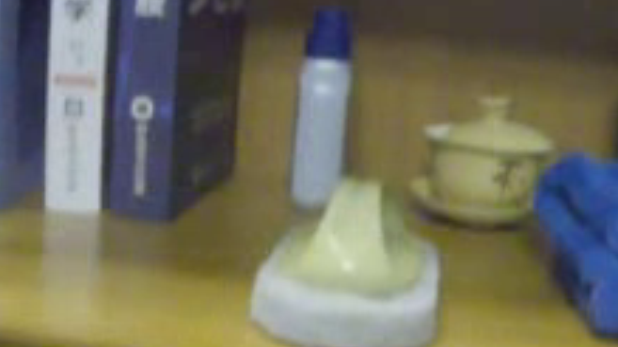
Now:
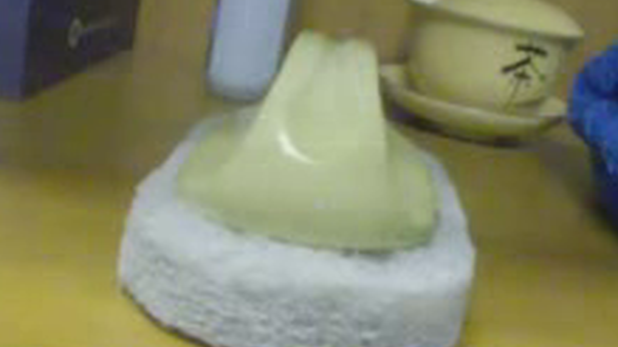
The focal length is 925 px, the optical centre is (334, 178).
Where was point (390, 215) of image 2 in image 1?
[391, 275]
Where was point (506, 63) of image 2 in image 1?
[495, 174]
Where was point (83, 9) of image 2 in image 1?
[202, 158]
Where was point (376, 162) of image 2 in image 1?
[381, 247]
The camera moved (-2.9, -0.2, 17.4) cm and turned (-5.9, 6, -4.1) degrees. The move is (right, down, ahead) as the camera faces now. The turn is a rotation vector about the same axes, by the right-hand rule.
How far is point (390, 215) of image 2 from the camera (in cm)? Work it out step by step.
Match in image 1: (391, 275)
Lens distortion: too large to triangulate
Depth: about 17.8 cm
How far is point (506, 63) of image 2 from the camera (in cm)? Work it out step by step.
Match in image 1: (495, 174)
Lens distortion: too large to triangulate
Depth: about 37.0 cm
